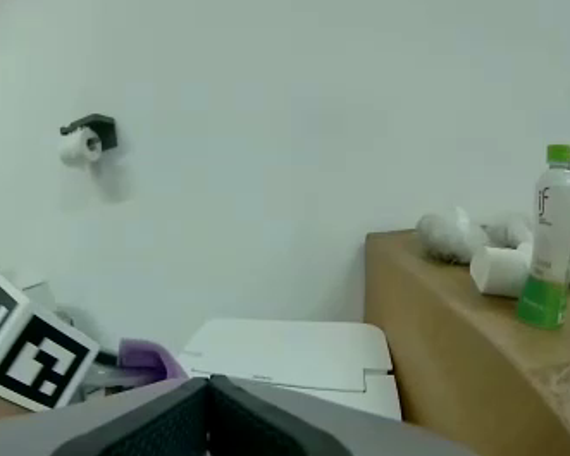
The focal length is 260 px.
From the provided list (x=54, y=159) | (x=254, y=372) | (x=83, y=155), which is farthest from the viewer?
(x=54, y=159)

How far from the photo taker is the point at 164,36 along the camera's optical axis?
0.64 meters

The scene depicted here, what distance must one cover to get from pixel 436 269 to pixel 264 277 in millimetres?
450

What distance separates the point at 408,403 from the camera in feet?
1.08

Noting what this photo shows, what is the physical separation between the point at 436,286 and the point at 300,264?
41.1cm

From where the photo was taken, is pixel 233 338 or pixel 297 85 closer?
pixel 233 338

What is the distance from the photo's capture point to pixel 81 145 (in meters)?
0.59

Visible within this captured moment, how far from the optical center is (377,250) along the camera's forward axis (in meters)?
0.60

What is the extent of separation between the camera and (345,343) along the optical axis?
18.75 inches

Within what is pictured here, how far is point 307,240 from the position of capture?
717mm

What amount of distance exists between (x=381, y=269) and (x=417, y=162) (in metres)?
0.31

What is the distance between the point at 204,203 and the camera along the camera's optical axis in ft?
2.35

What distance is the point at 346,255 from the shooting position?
719 mm

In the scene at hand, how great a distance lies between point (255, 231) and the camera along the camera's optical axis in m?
0.72

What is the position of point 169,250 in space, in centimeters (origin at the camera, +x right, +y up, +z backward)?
(-35.2, -6.7, -74.4)

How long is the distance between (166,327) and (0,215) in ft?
3.33

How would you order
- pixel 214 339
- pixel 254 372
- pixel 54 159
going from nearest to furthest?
pixel 254 372, pixel 214 339, pixel 54 159

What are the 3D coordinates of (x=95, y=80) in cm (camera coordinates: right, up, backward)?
(-59.3, 52.1, -66.0)

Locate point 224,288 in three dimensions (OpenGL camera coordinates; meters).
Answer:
(-0.177, -0.182, -0.755)

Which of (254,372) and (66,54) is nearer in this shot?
(254,372)

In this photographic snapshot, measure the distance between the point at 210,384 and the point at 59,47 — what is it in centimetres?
121.8

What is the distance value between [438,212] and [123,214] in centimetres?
92.8
